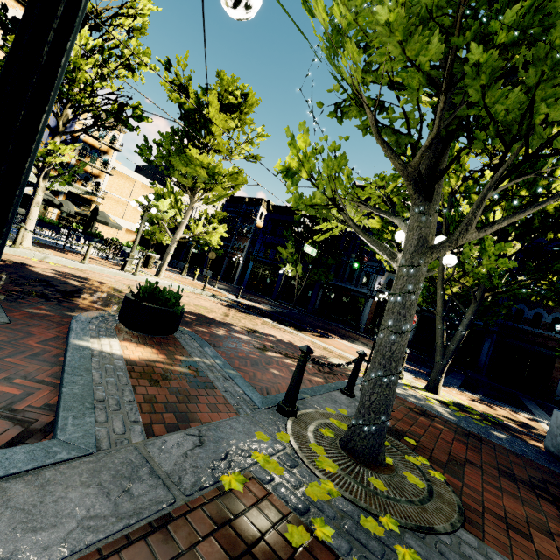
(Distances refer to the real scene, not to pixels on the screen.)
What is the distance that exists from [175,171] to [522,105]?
42.6ft

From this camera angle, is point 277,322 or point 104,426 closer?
point 104,426

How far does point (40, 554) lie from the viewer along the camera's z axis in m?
1.26

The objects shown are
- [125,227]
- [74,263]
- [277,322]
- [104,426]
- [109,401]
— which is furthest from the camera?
[125,227]

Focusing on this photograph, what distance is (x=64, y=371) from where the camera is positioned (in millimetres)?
2812

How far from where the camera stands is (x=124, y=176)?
3228cm

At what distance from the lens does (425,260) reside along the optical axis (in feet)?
9.93

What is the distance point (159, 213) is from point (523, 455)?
14.3m

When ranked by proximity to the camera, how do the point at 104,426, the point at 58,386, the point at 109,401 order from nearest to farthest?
the point at 104,426 → the point at 109,401 → the point at 58,386

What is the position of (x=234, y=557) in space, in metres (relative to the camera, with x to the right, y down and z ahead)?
(-0.25, 1.54, 1.55)

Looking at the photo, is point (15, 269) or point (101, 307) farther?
point (15, 269)

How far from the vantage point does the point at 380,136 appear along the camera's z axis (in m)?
2.76

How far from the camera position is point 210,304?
1186 centimetres

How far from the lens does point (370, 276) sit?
87.8 ft

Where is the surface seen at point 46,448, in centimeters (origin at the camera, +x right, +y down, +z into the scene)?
(-151, 109, 181)

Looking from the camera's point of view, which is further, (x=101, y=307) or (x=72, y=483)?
(x=101, y=307)

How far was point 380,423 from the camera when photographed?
296 cm

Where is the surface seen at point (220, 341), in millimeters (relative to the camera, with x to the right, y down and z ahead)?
(-1367, 1428, 6480)

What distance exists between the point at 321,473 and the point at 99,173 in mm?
34123

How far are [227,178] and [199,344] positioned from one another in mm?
11168

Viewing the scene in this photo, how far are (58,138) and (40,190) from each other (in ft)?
6.66

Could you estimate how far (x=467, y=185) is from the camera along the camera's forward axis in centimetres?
805

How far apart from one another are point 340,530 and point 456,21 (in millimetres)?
3677
